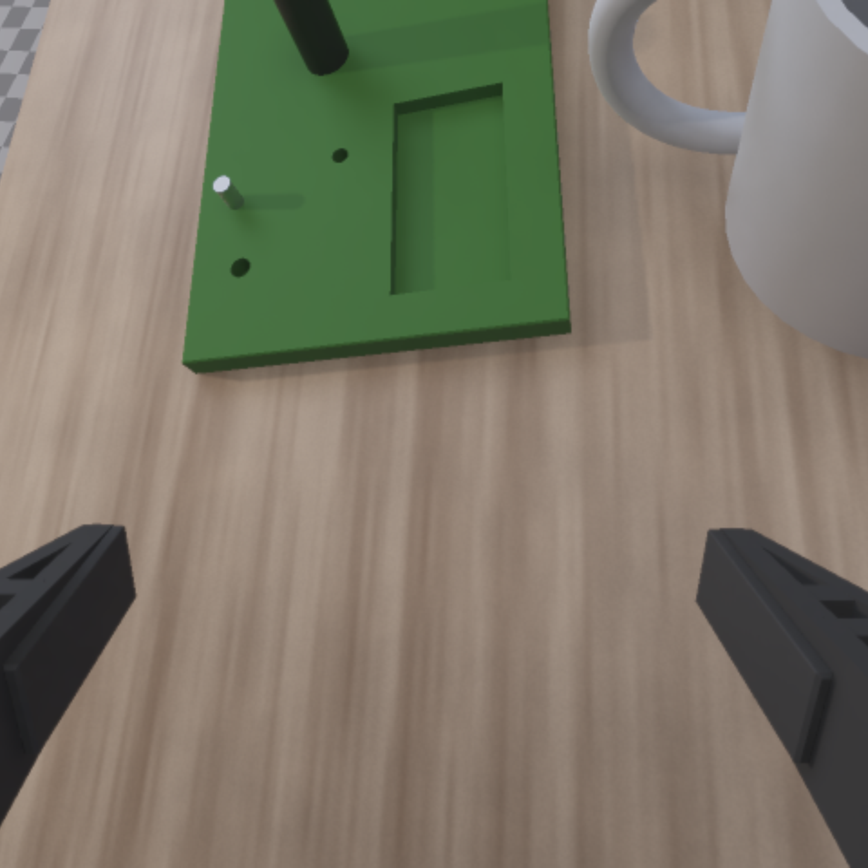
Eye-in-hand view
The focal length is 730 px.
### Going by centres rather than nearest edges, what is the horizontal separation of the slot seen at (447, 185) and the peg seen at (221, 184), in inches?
2.7

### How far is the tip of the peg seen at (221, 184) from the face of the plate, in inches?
0.4

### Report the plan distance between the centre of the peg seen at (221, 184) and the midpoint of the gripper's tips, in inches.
5.8

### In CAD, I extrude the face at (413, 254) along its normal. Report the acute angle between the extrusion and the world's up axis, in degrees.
0

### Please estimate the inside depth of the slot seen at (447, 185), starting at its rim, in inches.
0.2

